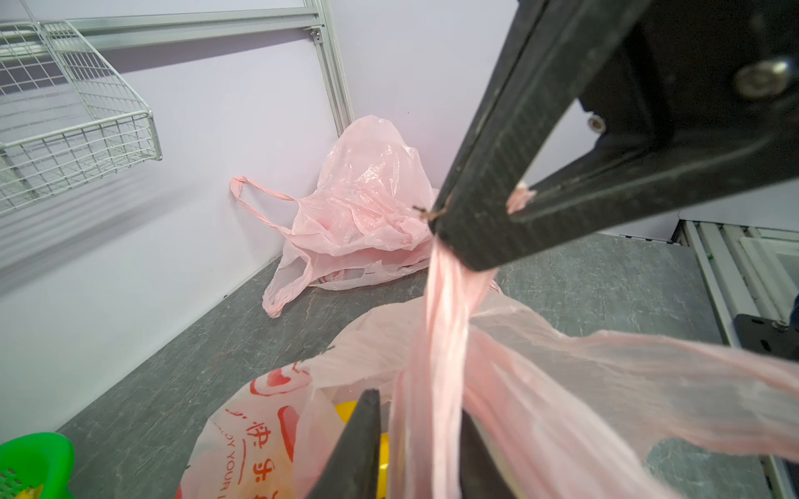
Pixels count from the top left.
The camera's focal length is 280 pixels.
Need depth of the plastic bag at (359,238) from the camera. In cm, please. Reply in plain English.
51.0 cm, roughly.
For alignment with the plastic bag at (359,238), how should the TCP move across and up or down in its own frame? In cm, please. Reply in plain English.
It's 7.9 cm to the left and 13.0 cm down in the gripper's frame.
